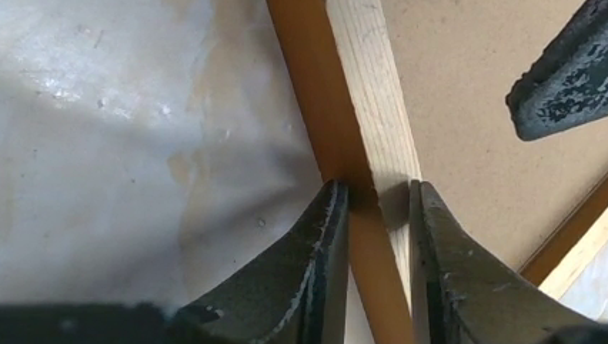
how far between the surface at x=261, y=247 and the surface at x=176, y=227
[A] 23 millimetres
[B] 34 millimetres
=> [A] 23 millimetres
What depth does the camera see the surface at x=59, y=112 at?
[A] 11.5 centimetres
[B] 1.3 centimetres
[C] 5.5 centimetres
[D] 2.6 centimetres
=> [A] 11.5 centimetres
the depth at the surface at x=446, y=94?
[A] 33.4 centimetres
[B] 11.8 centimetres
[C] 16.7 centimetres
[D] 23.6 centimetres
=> [C] 16.7 centimetres
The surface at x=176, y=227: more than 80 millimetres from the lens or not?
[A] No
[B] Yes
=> [B] Yes
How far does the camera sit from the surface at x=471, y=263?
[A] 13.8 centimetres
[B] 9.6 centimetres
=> [B] 9.6 centimetres
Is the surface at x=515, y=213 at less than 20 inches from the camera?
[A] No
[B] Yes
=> [B] Yes
